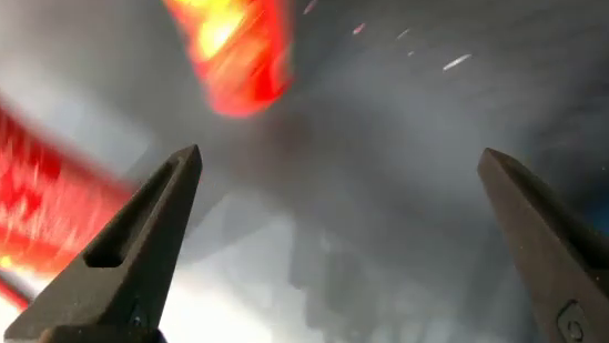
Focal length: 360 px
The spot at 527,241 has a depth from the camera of 0.09 metres.
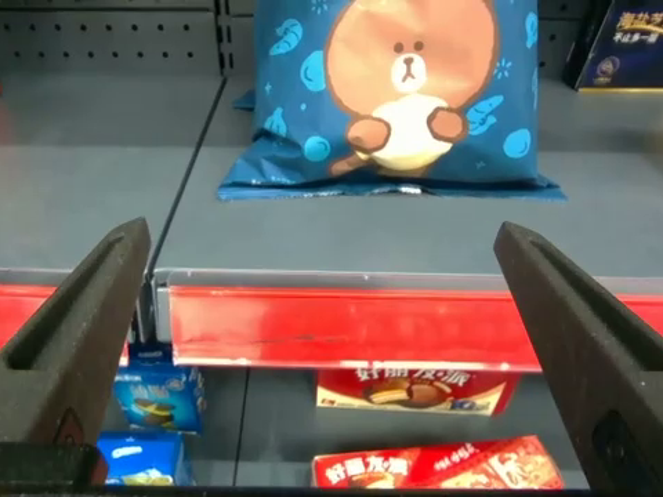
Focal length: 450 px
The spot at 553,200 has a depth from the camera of 0.27 metres.
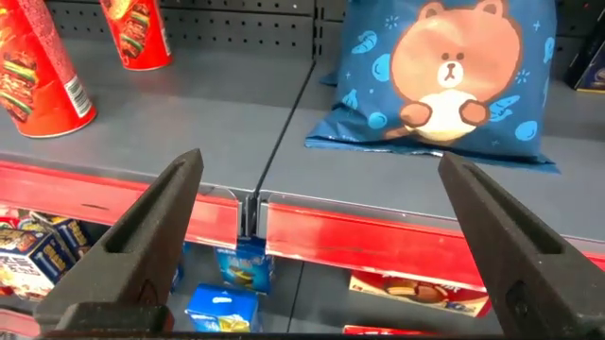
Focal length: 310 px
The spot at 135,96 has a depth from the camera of 0.34 metres.
